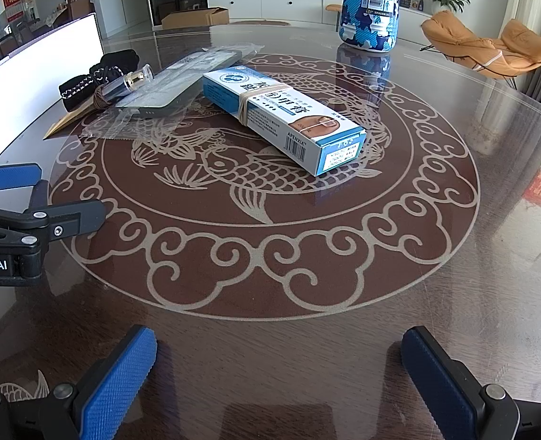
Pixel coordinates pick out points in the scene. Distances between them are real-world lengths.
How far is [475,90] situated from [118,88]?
435 millimetres

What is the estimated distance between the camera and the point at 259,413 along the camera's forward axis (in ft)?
0.296

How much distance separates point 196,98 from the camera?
0.248 m

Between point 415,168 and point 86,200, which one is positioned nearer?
point 86,200

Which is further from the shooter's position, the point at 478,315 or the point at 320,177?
the point at 320,177

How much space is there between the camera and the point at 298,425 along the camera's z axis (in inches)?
3.42

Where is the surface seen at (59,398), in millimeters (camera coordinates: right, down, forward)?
(-59, 48, 53)

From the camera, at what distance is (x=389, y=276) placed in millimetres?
127

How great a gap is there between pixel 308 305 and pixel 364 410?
0.165 feet

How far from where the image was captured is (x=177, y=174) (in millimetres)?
177

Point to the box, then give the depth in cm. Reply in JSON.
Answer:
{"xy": [286, 118], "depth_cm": 16.9}

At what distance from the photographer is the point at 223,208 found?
0.514 feet

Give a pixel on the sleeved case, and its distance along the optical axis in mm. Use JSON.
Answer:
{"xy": [172, 85], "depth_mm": 249}

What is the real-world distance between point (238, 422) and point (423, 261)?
113 millimetres

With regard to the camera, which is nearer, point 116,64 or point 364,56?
point 116,64

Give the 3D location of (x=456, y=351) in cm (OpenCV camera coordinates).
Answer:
(8.3, 5.7, 10.0)

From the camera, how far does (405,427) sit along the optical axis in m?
0.082

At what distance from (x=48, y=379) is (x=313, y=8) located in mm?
2960

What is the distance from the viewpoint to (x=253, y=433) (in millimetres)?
85
